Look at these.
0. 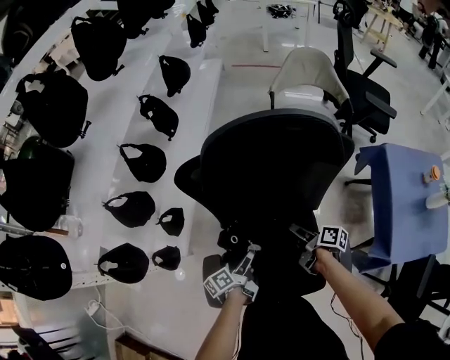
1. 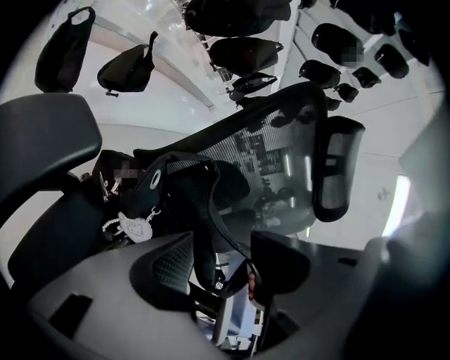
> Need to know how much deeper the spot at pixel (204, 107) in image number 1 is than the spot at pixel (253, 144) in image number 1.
118.8 centimeters
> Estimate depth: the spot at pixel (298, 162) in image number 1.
26.4 centimeters
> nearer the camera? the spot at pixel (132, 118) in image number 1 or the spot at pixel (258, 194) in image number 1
the spot at pixel (258, 194) in image number 1
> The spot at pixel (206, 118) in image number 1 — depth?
148.0 centimeters
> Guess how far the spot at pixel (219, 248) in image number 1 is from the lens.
37.7 centimeters
